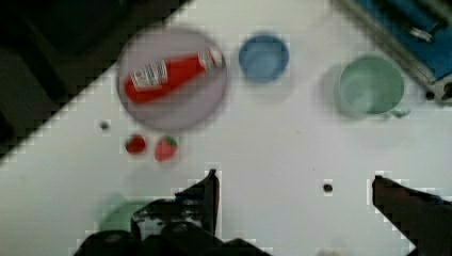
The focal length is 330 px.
What is the distance between the camera and the surface at <430, 223>? Roughly is fine. Spell it out. Five inches
Need depth of the surface at <182, 223> from the camera. Roughly is fine. Spell it out. Four inches
camera to the surface at <437, 212> distance pls
Roughly is fine. Spell it out. Five inches
In this picture, how far from the camera is the surface at <90, 227>? Roughly is fine. Spell it out. Twenty-seven inches
Estimate how far from the lens the surface at <184, 216> is. Roughly is fine. Spell it out. Four inches
Which has the larger depth value, the surface at <274, 61> or the surface at <434, 215>? The surface at <274, 61>
